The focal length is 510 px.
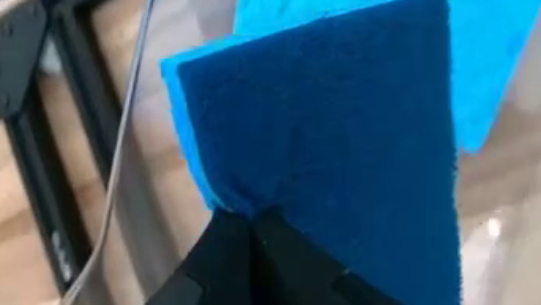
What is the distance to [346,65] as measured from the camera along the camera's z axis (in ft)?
0.35

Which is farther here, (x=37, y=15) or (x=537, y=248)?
(x=37, y=15)

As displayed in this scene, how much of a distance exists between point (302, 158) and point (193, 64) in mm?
30

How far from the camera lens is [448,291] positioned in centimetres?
13.0

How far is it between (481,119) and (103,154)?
0.19 meters

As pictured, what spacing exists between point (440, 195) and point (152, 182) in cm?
19.7

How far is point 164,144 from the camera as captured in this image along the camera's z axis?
0.941ft

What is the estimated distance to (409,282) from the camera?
12.4cm

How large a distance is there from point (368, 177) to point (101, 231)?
0.706 feet

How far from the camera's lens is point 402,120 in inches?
4.58

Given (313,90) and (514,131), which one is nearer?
(313,90)

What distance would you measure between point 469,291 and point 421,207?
5.71 inches

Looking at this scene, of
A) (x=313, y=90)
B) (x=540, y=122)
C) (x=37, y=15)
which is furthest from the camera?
(x=37, y=15)

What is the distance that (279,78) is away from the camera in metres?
0.10

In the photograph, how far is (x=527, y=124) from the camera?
9.33 inches

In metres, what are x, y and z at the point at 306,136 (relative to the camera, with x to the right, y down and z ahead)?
(0.007, -0.003, 0.106)

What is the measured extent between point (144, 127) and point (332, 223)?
0.20m

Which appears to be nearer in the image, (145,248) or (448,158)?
(448,158)

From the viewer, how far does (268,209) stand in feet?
0.34

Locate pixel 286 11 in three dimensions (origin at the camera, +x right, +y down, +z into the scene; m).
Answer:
(0.007, -0.065, 0.238)

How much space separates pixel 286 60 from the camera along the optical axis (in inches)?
3.99

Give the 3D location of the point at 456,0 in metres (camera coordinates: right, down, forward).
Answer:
(0.077, -0.064, 0.225)

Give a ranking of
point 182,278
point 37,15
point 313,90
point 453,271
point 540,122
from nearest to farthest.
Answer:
point 182,278 < point 313,90 < point 453,271 < point 540,122 < point 37,15
